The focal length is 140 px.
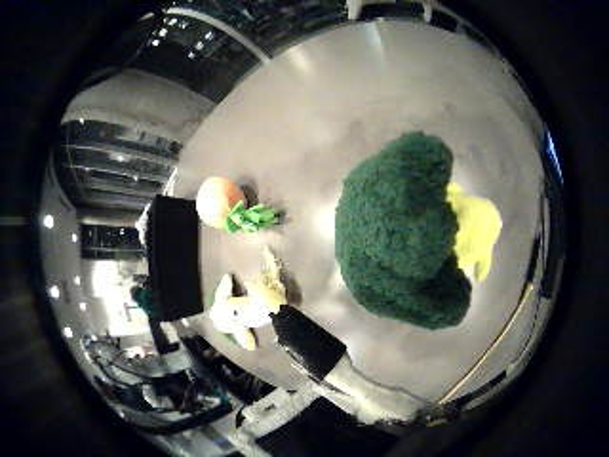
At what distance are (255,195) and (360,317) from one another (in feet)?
0.829

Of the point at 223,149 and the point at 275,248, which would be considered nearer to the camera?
the point at 275,248

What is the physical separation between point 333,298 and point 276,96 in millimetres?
419

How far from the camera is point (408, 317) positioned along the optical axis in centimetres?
6.3

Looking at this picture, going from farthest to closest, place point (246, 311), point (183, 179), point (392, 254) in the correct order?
point (183, 179) → point (246, 311) → point (392, 254)

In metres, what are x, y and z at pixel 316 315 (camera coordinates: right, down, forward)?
(0.019, 0.124, 0.177)

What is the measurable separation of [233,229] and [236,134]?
28.5 cm

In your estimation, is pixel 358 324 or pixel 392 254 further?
pixel 358 324

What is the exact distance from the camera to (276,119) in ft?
0.816

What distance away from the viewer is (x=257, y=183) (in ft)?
0.838

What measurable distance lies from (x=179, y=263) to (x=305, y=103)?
502mm

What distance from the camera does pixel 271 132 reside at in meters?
0.252

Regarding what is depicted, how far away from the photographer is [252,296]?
0.590 feet

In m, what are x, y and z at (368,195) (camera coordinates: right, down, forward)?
(0.036, -0.016, 0.073)

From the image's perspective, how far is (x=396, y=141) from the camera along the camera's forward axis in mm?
74

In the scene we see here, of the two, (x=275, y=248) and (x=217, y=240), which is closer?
(x=275, y=248)

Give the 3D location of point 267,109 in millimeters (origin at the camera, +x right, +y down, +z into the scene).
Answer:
(-82, -269, 270)

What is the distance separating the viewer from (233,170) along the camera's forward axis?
0.306m

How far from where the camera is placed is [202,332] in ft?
1.240

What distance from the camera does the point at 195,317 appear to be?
1.339ft

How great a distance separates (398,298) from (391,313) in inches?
0.75

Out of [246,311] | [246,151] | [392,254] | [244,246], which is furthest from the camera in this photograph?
[246,151]

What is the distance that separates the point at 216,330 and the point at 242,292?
23.2cm
